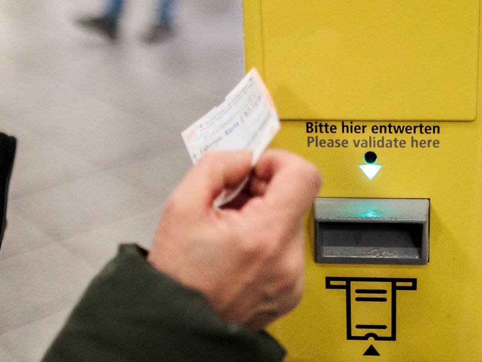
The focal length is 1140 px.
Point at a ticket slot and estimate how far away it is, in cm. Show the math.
Pixel: (372, 231)
Opposite edges: (315, 229), (428, 232)
Size in the image = √((428 − 315)² + (232 − 229)²) = 113 px
Real size ≈ 11.1 cm
Depth = focal length × real size / size in the image = 1140 × 11.1 / 113 = 112.0 cm
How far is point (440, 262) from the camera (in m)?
1.12
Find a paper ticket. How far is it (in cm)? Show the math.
Pixel: (236, 126)
Opposite edges: (215, 205), (264, 87)
Size in the image = √((264 − 215)² + (205 − 87)²) = 128 px
Real size ≈ 10.1 cm
Depth = focal length × real size / size in the image = 1140 × 10.1 / 128 = 90.0 cm
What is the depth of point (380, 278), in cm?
114.3
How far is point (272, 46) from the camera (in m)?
1.08
